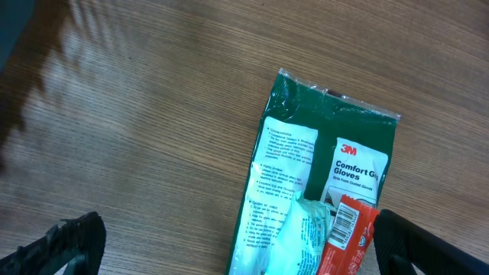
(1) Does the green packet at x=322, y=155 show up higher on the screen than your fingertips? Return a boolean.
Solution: True.
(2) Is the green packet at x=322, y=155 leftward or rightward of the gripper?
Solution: Right.
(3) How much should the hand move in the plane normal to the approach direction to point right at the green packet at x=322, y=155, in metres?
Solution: Right: 0.072 metres / down: 0.044 metres.
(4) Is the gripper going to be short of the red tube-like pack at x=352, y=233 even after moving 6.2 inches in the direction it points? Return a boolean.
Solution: False
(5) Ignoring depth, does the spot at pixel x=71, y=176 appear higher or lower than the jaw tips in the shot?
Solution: Higher.
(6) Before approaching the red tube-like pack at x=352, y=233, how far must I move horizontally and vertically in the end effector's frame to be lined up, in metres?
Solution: Right: 0.083 metres / down: 0.075 metres.
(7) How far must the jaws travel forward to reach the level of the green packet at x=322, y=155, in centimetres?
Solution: 12.9 centimetres.
